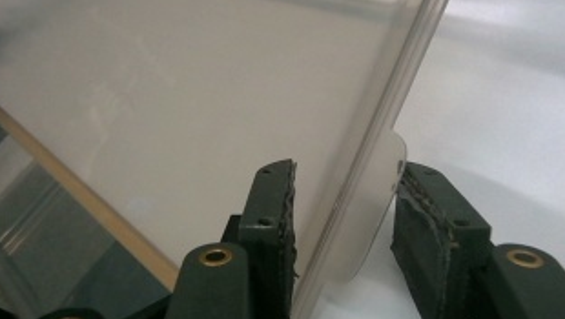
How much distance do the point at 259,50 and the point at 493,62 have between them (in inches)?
3.99

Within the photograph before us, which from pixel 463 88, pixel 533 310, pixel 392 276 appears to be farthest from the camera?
pixel 463 88

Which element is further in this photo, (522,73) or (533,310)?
(522,73)

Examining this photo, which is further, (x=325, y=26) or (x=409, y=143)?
(x=325, y=26)

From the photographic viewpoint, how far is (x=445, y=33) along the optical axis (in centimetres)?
15.0

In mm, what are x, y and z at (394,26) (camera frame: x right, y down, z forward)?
(46, -55, 161)

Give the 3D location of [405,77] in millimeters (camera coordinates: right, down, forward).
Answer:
(46, -31, 146)

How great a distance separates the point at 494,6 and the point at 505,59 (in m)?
0.028

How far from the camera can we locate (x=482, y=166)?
11.8cm

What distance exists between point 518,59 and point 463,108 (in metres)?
0.027

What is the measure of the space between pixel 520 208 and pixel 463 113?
0.038 meters

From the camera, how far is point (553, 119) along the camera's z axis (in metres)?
0.117

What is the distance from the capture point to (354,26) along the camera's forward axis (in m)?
0.171

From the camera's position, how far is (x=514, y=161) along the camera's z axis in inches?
4.53

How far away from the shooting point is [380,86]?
5.85 inches

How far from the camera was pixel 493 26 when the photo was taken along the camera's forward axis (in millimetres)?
144

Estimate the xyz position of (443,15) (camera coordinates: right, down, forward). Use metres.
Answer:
(0.065, -0.058, 0.155)

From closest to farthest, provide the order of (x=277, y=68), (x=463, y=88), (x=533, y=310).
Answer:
1. (x=533, y=310)
2. (x=463, y=88)
3. (x=277, y=68)

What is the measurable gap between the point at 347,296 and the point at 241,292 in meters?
0.062

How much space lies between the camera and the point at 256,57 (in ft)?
0.614

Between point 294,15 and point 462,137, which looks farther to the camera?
point 294,15

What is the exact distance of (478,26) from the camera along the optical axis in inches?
5.78
